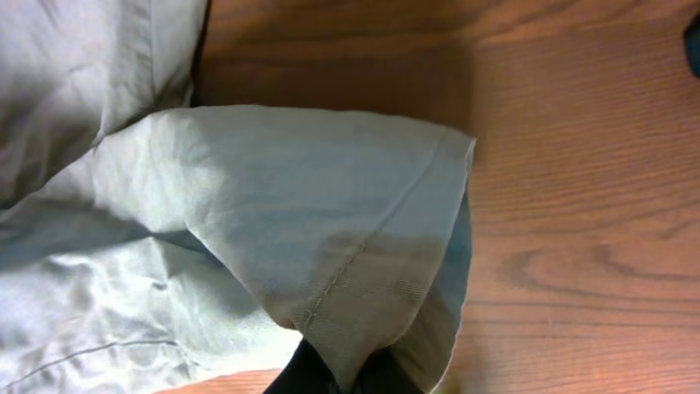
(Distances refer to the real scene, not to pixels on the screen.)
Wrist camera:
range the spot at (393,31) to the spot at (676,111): 0.231 m
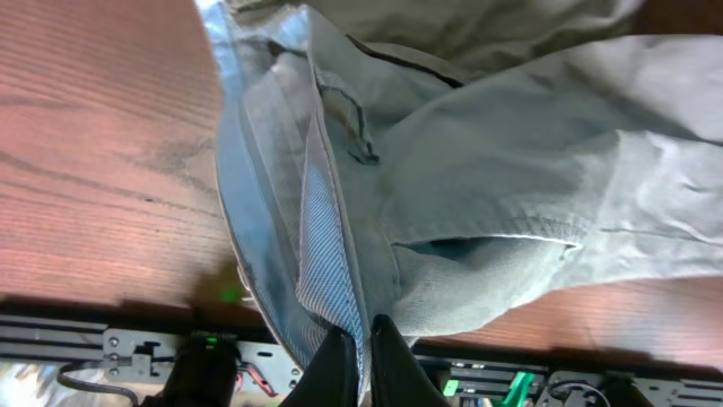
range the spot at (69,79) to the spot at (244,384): 0.318 m
